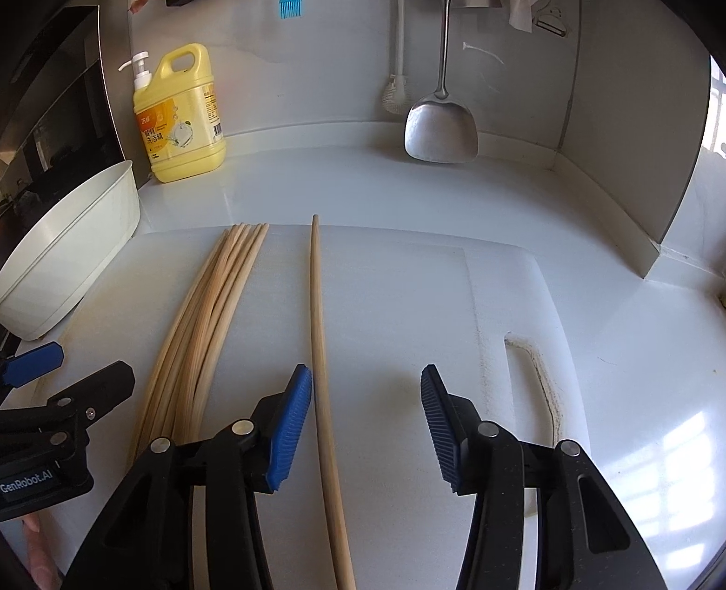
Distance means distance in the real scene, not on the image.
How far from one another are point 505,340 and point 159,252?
280 millimetres

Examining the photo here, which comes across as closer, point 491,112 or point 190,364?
point 190,364

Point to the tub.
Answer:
(76, 252)

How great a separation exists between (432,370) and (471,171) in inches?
12.29

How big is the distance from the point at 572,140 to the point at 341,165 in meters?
0.37

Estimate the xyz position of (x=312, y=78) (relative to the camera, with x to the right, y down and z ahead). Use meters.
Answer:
(-0.076, -0.323, 0.332)

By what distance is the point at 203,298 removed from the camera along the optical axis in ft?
0.51

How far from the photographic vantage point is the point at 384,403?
0.12 m

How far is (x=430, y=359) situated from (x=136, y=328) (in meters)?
0.19

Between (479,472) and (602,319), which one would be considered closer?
(479,472)

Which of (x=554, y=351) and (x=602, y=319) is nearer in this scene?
(x=554, y=351)

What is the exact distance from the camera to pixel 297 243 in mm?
202

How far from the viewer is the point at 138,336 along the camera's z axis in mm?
146

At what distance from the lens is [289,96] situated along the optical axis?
0.35m

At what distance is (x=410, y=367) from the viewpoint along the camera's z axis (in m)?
0.13

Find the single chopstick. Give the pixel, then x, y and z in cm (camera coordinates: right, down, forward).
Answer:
(318, 345), at (-2.2, 2.5, 14.1)

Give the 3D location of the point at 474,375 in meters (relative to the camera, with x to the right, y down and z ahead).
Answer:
(0.055, 0.039, 0.128)

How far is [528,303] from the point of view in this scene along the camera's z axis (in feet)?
0.53

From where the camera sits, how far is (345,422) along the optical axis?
0.376 feet
